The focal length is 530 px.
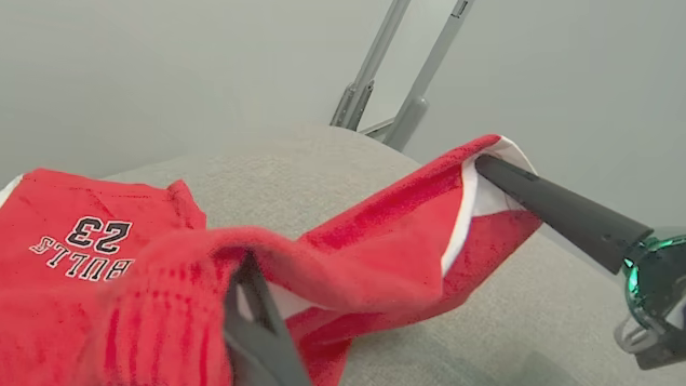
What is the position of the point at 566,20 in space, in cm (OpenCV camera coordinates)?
(39.9, -31.5, 109.0)

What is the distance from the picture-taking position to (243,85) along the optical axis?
95.2 centimetres

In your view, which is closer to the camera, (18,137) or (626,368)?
(626,368)

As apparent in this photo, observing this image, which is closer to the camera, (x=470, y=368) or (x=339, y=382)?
(x=339, y=382)

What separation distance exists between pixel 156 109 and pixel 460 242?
643 mm

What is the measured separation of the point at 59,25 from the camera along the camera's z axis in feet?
1.870

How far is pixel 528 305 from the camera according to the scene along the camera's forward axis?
0.437 metres

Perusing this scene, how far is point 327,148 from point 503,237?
0.851ft

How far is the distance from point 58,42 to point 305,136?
32.3cm

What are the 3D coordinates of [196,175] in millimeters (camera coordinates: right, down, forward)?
(-111, -14, 394)

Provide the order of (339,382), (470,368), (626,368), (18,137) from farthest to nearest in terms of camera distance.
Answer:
(18,137)
(626,368)
(470,368)
(339,382)

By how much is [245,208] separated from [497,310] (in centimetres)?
19.5

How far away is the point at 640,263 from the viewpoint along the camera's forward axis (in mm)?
263

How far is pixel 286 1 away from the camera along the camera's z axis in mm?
911

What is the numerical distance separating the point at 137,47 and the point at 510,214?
57.1 cm

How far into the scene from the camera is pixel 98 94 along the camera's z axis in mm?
677

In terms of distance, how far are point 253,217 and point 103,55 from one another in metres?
0.416

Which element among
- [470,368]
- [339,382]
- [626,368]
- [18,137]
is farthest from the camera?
[18,137]

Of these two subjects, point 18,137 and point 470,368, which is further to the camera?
point 18,137

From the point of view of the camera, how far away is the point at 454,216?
282 mm

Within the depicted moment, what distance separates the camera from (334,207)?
1.415 feet

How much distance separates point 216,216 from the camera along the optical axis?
35.5 centimetres

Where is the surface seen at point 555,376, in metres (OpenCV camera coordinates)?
(0.137, 0.121, 0.379)
